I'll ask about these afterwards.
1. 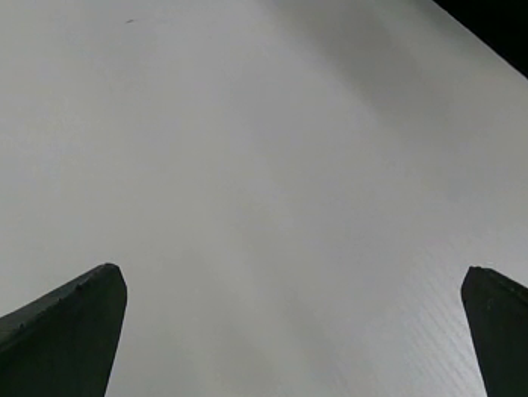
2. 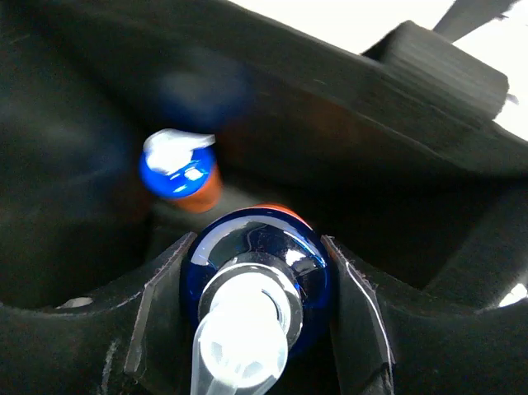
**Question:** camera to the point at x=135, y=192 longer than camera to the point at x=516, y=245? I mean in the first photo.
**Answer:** Yes

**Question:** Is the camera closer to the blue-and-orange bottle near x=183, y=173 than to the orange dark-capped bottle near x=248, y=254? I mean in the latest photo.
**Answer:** No

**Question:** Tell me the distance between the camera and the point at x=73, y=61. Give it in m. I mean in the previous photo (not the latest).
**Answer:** Its depth is about 0.422 metres.

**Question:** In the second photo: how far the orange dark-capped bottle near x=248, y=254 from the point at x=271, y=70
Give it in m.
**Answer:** roughly 0.083 metres

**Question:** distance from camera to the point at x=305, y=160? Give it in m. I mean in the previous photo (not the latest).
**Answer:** Approximately 0.370 metres.

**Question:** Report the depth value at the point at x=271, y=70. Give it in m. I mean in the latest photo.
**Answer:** It's 0.142 metres away.

